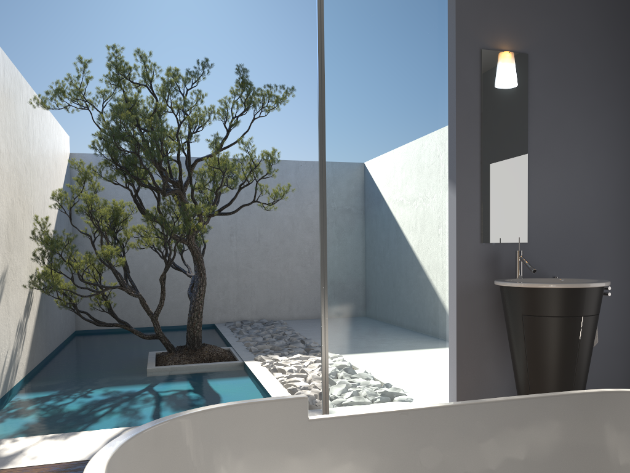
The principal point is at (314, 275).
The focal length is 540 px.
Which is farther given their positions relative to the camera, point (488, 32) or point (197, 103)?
point (197, 103)

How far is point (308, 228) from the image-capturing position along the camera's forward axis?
948 centimetres

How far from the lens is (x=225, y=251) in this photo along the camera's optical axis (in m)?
9.10

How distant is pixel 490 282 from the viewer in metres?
3.66

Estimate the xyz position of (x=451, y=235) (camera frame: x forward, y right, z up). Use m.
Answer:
(3.63, 0.91, 0.27)

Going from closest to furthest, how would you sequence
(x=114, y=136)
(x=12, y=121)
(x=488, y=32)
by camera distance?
1. (x=488, y=32)
2. (x=114, y=136)
3. (x=12, y=121)

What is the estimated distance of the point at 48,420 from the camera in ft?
13.3

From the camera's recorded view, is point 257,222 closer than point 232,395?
No

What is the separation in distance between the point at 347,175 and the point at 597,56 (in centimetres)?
203

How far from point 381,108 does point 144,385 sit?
10.8ft

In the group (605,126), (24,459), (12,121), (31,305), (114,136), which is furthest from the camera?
(31,305)

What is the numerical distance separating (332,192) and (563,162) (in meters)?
1.67

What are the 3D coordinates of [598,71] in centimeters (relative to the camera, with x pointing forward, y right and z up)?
(384, 200, 144)

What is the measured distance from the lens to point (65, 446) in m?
3.34

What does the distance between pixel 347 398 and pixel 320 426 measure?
1858 mm

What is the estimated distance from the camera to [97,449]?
3271 mm

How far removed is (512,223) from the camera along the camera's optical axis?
3.68 m

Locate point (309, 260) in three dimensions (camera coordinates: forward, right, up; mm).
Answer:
(9512, -91, 265)

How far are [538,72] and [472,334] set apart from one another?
1840mm

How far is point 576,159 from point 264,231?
20.0 ft

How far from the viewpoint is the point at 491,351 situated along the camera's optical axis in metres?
3.69

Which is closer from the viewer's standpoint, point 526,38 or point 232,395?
point 526,38

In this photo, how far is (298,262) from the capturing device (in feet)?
31.0
